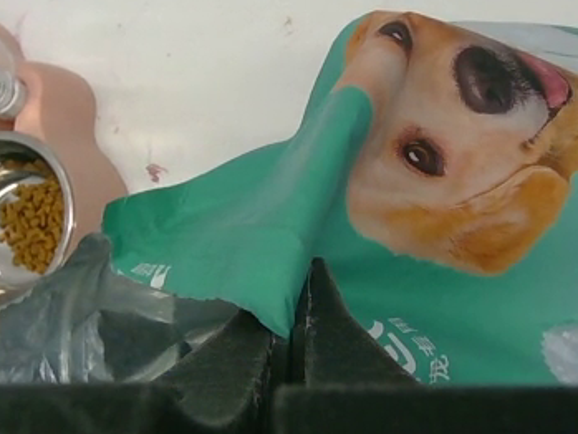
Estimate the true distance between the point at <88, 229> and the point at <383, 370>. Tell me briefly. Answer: roughly 16.0 inches
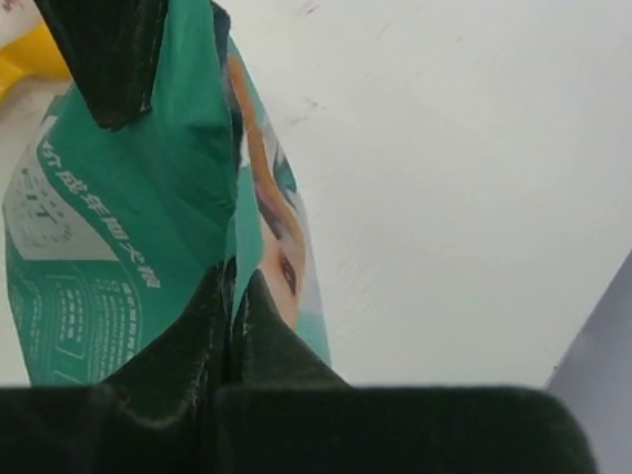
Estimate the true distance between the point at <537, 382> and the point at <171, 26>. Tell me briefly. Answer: roughly 22.6 inches
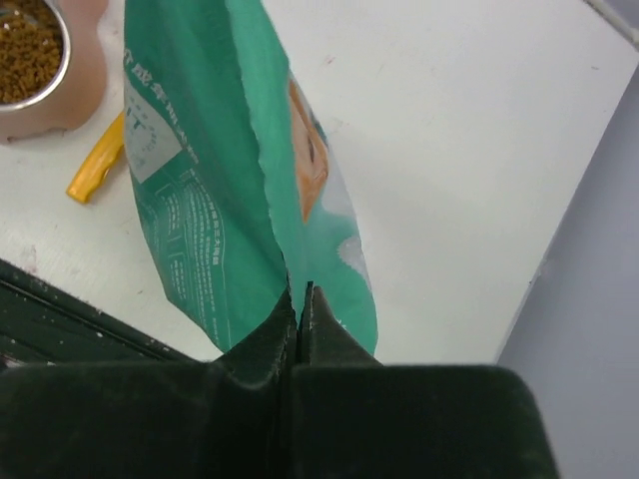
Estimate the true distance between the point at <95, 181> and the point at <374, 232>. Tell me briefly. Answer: roughly 12.4 inches
